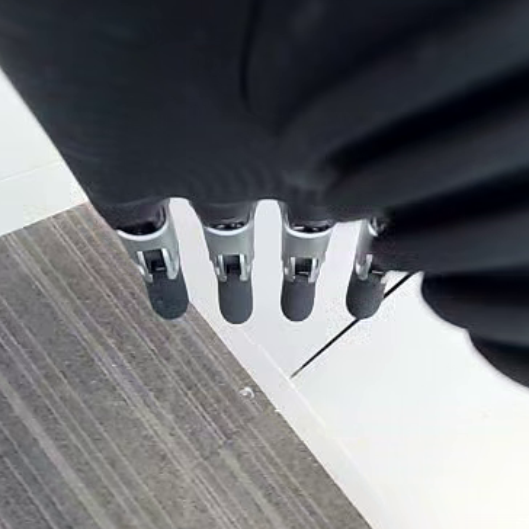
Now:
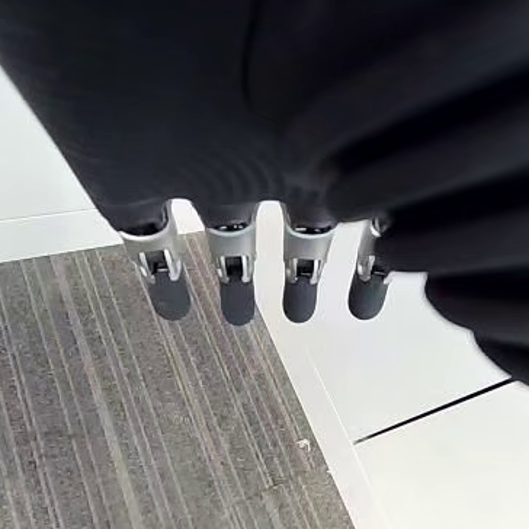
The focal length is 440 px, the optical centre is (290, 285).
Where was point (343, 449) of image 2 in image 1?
[283, 386]
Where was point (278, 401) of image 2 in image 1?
[210, 358]
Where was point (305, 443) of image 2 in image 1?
[248, 391]
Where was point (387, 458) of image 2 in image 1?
[323, 385]
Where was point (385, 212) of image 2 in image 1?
on the gripper
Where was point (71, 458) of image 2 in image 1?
[10, 476]
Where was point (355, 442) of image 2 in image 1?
[291, 376]
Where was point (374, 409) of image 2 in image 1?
[299, 344]
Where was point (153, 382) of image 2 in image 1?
[76, 378]
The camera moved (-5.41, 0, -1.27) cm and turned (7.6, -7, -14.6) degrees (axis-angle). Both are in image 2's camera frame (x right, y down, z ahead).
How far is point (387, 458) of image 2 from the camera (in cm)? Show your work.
Same point in image 1: (323, 385)
Lens distortion: small
Corrected for the turn = (323, 385) rotated by (-7.6, 7, 14.6) degrees = (344, 462)
Parallax in x = 344 - 387 = -43 px
Pixels from centre = 344 - 290 = 54 px
Depth = (focal length × move right - pixels from centre × move ahead) / parallax = (440 × (-5.41) - 54 × (-1.27)) / (-43) = (-2380.4 - (-68.58)) / (-43) = -2311.82 / (-43) = 53.8 cm
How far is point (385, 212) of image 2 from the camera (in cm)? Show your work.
Same point in image 1: it moves with the camera, so can't triangulate
Depth by eye ≈ 6.7 cm
